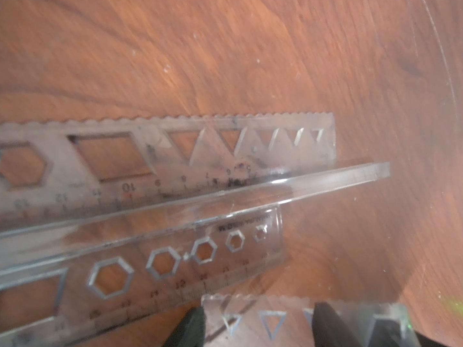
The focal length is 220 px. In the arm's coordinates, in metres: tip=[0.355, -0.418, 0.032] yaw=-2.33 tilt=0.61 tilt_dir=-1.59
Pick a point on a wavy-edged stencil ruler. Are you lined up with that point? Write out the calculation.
Wavy-edged stencil ruler: at (56, 188)
Spot straight below the gripper: (249, 294)
Gap right in the picture ≈ -0.069 m
Gap up in the picture ≈ 0.051 m
Picture right, in the arm's axes = (cos(yaw), sin(yaw)) = (cos(-2.33), sin(-2.33)) = (-0.688, -0.725)
Picture up, in the arm's axes = (-sin(yaw), cos(yaw)) = (0.725, -0.688)
Move = gap right × picture right + gap up × picture up = -0.069 × (-0.688, -0.725) + 0.051 × (0.725, -0.688) = (0.084, 0.015) m
Goal = tip + move = (0.355, -0.418) + (0.084, 0.015) = (0.439, -0.403) m
Distance to move = √(0.084² + 0.015²) = 0.085 m
Lined up (within 0.02 m)? 0.085 ≥ 0.02, so no
